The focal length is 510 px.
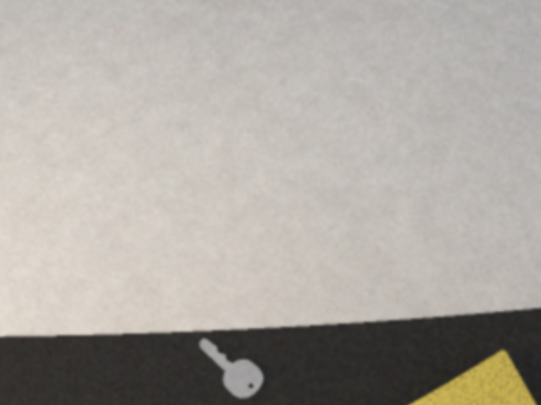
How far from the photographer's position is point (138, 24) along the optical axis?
1.543 meters

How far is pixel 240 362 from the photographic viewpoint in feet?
1.141

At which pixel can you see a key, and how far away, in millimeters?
[235, 372], 344 millimeters

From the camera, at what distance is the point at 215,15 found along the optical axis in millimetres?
1563

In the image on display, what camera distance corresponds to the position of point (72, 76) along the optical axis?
1417 mm

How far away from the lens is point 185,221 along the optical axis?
1.159 meters

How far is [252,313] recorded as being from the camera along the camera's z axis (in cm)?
104.5

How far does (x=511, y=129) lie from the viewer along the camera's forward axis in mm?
1352
